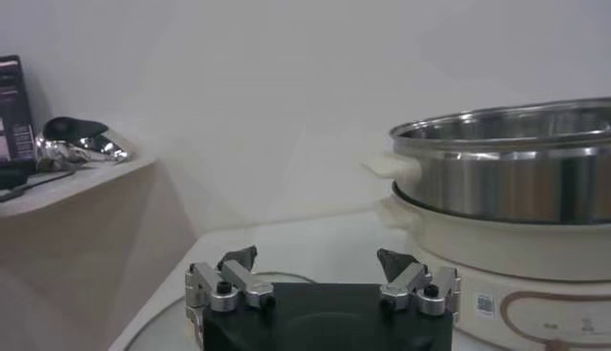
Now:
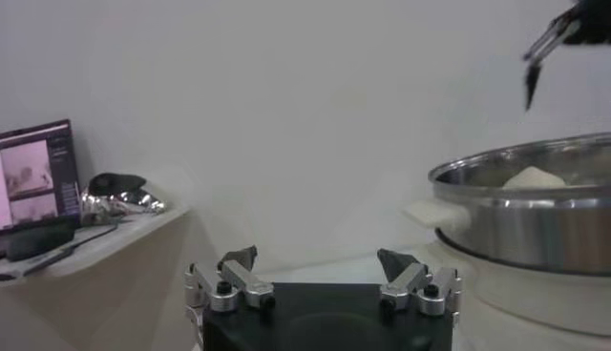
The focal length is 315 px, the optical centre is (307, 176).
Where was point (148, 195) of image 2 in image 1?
[111, 143]
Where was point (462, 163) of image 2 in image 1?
[424, 124]
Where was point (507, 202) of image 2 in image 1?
[459, 155]
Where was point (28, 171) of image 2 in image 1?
out of view
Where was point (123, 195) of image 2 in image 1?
[83, 141]
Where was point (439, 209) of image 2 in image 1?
[394, 161]
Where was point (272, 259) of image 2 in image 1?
[239, 214]
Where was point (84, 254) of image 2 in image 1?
[38, 194]
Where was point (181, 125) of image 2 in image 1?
[147, 70]
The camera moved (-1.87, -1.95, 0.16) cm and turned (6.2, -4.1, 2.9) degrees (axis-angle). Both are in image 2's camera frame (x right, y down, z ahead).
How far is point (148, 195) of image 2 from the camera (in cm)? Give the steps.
Same point in image 1: (111, 143)
Lens distortion: small
Without the rotation = (111, 143) rotated by (-6.2, 4.1, -2.9) degrees = (141, 187)
Parallax in y = 187 − 195 = -8 px, too small to triangulate
Estimated depth ≈ 69.2 cm
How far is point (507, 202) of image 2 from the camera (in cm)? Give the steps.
Same point in image 1: (459, 155)
Lens distortion: small
Without the rotation = (459, 155) rotated by (-6.2, 4.1, -2.9) degrees = (487, 180)
Parallax in y = 180 − 202 = -22 px
Pixels from centre = 180 − 176 = 4 px
Depth = (focal length × move down − pixels from centre × move ahead) ÷ parallax = (315 × (-1.95) − 4 × 0.16) ÷ (-22) = (-614.25 − 0.64) ÷ (-22) = -614.89 ÷ (-22) = 27.9 cm
